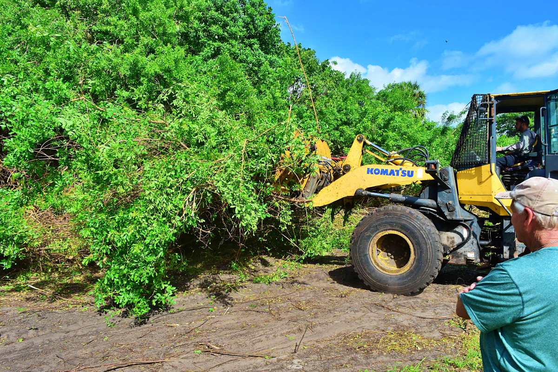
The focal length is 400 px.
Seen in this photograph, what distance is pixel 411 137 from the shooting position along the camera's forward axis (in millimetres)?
13680

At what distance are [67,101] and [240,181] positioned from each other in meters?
3.40

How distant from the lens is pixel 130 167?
5.31 metres

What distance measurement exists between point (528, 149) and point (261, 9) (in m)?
12.6

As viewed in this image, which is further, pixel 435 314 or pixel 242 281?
pixel 242 281

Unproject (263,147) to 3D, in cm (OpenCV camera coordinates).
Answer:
(-22, -55, 576)

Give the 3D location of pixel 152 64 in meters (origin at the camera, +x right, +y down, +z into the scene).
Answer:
(-3.34, -3.21, 10.66)

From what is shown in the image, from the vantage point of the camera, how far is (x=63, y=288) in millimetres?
6566

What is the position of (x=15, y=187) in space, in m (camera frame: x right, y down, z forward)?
(-4.51, 0.02, 6.92)

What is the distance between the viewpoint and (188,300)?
19.4ft

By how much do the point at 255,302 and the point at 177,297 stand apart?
120 centimetres

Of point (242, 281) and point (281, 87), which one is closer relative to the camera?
point (242, 281)

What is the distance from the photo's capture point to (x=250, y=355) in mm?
4180

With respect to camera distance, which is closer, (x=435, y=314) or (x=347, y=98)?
(x=435, y=314)

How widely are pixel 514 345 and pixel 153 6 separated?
14565 mm

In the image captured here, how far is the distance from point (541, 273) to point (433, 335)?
3.38 metres

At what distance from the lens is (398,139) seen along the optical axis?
1314 centimetres

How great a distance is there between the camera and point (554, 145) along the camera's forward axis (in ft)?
18.2

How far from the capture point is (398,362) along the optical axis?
12.9 feet

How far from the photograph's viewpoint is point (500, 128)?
841cm

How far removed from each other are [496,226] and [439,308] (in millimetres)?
1761

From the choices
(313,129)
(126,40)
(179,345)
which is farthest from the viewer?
(126,40)

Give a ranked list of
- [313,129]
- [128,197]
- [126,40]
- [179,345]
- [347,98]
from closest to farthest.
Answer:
[179,345], [128,197], [313,129], [126,40], [347,98]
